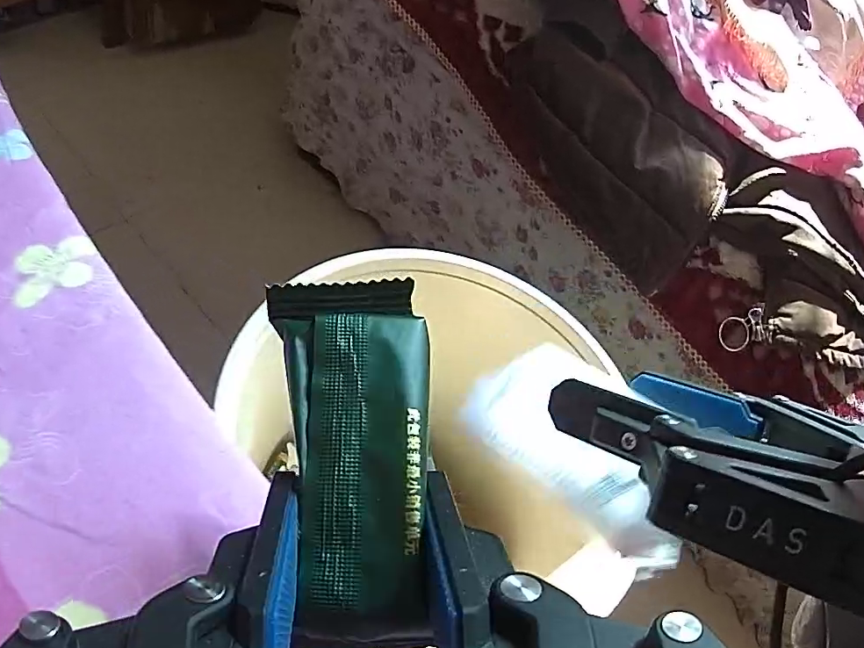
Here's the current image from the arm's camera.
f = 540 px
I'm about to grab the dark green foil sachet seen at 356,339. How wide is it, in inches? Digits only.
1.1
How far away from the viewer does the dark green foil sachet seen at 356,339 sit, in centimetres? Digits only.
12.1
